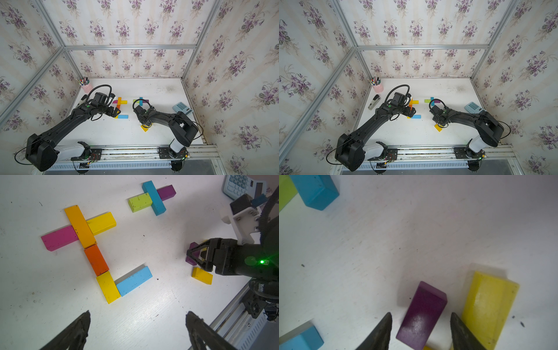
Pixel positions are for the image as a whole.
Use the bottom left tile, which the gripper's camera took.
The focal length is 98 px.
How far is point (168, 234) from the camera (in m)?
0.285
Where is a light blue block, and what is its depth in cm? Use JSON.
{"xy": [133, 281], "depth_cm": 22.8}
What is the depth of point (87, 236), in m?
0.214
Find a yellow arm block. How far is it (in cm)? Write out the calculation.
Position in the image: (101, 223)
Edge pixels: (90, 228), (113, 218)
Size in pixels = sqrt((113 - 90)^2 + (228 - 218)^2) = 25 px
Physical size: about 5.9 cm
Depth = focal length * physical size / size in pixels = 98 * 5.9 / 25 = 23.1 cm
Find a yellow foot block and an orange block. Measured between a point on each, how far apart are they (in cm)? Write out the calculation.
Yellow foot block: pixel (108, 286), depth: about 21.2 cm
Orange block: pixel (96, 259), depth: about 21.4 cm
Difference across the image: about 6.1 cm
Depth difference = 21.4 - 21.2 = 0.2 cm
Total distance = sqrt(difference across the image^2 + depth difference^2) = sqrt(6.1^2 + 0.2^2) = 6.1 cm
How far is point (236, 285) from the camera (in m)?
0.329
